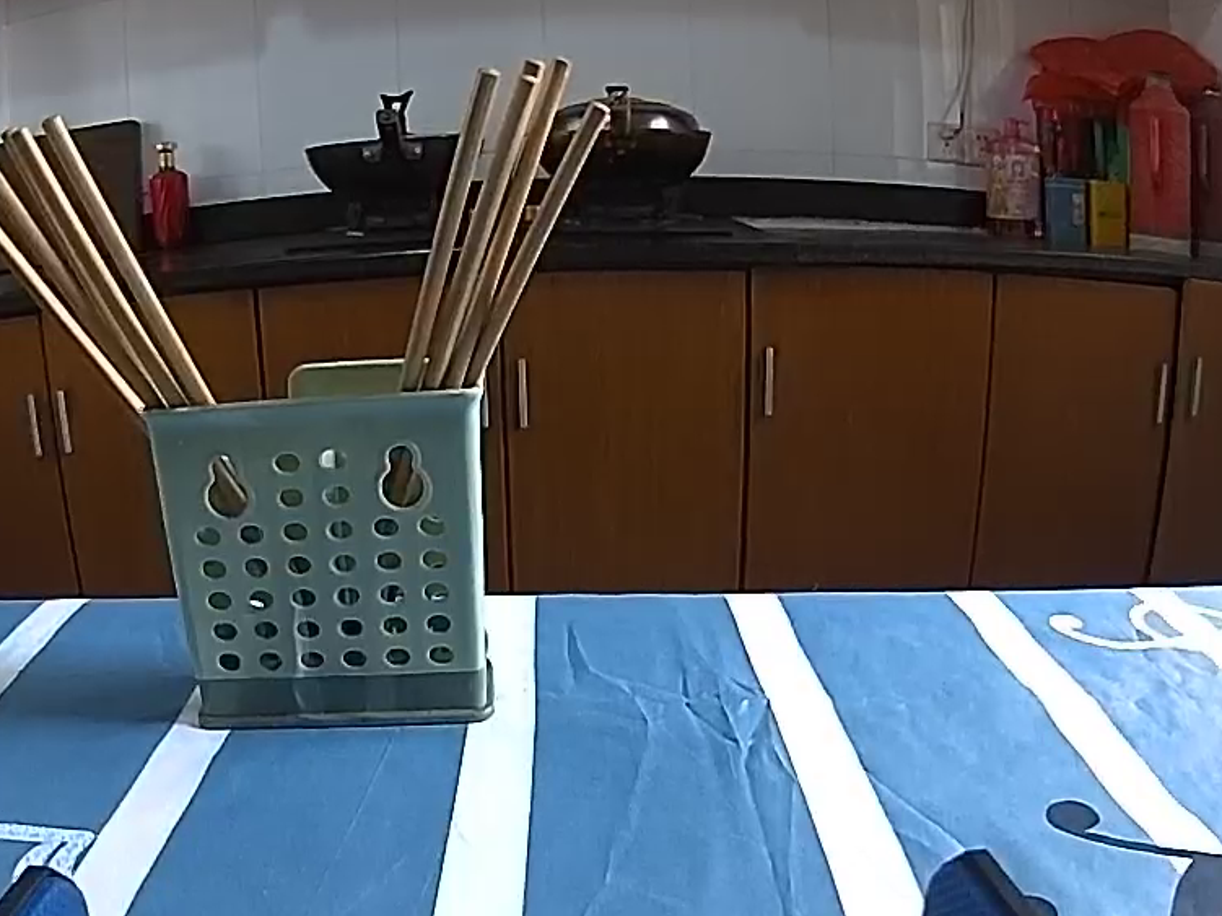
greater camera distance (the wooden chopstick at pixel 451,202, the utensil holder at pixel 326,511): utensil holder
width across the utensil holder at pixel 326,511 (cm): 13
d(the utensil holder at pixel 326,511, the wooden chopstick at pixel 451,202) (cm): 13
